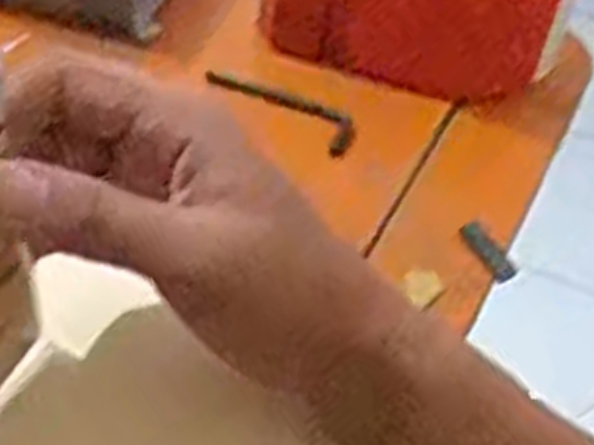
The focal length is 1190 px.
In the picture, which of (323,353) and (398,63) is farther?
(398,63)

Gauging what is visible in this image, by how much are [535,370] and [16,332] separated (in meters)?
1.41

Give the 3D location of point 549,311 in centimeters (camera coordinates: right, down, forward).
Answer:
(36.1, 12.7, 170.9)

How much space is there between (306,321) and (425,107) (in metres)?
0.20

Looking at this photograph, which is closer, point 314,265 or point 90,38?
point 314,265

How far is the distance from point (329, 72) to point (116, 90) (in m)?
0.23

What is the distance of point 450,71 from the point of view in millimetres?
558

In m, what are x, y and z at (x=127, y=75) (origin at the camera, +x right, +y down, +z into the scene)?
(-0.053, -0.046, 0.377)

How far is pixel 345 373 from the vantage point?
1.358ft

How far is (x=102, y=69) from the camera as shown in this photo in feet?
1.23

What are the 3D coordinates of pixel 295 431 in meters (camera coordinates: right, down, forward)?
(-0.001, 0.074, 0.416)

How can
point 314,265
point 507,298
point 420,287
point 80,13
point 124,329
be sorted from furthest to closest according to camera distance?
point 507,298
point 80,13
point 420,287
point 124,329
point 314,265

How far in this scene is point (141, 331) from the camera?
1.454 ft

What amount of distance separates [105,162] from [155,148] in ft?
0.06

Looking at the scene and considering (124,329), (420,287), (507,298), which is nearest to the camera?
(124,329)

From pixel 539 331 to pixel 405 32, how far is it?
1.25 metres

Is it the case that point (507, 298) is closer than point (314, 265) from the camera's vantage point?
No

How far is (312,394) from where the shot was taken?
0.41m

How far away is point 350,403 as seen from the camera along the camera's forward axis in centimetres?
41.5

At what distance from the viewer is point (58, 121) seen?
0.38m

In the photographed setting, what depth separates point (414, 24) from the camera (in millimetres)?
550

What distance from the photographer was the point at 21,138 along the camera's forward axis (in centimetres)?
37.5
